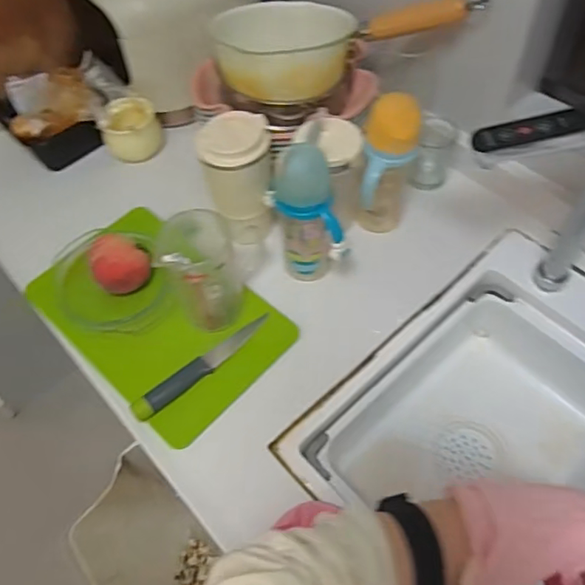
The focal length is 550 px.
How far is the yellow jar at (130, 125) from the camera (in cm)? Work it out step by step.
Opposite edges: (130, 96), (130, 163)
True span ≈ 10.4 cm
Apparent span = 163 - 96 = 67 px
Depth = focal length · true span / apparent span = 550 · 10.4 / 67 = 85.4 cm
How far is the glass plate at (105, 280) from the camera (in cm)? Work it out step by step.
Opposite edges: (55, 283), (168, 283)
True span ≈ 15.0 cm
Apparent span = 168 - 55 = 113 px
Depth = focal length · true span / apparent span = 550 · 15.0 / 113 = 73.0 cm
